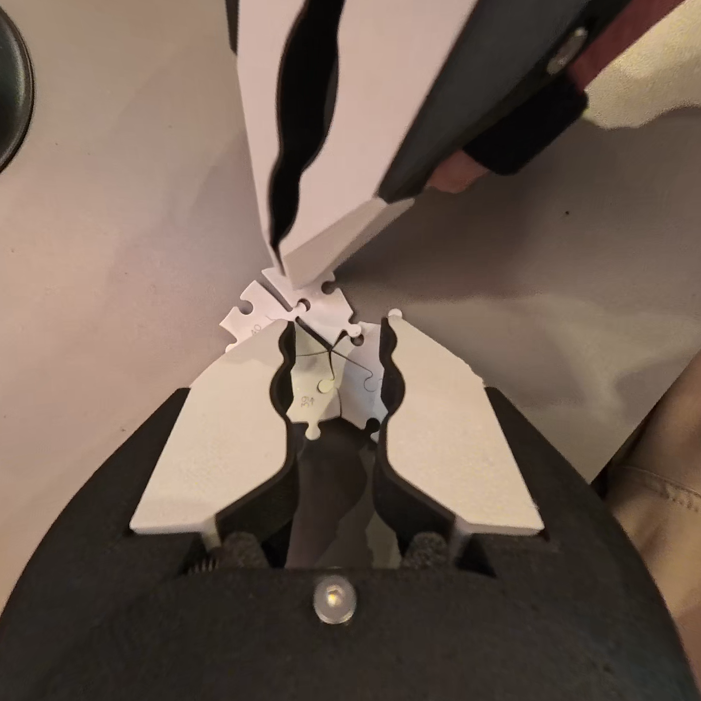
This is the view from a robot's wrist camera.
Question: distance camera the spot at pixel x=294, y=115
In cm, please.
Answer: ~9.1 cm

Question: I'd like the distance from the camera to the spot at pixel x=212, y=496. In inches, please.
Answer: ~2.6 in

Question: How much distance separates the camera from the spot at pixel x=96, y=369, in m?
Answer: ~0.146 m

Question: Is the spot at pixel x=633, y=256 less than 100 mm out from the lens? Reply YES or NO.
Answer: NO

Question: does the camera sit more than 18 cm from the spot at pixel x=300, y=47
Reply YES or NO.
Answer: NO

